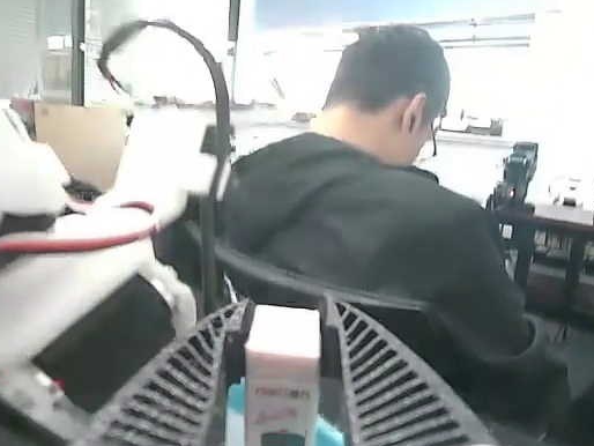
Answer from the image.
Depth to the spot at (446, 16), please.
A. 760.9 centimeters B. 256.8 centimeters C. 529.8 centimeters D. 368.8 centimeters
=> B
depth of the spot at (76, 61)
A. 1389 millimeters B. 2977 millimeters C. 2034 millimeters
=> B
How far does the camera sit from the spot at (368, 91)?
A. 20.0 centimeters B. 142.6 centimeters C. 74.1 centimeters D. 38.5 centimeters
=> C
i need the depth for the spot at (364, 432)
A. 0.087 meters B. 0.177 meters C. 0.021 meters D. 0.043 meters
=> A
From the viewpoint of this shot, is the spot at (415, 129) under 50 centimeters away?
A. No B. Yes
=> A
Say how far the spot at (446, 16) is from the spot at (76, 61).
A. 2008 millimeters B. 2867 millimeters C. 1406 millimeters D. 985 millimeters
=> A
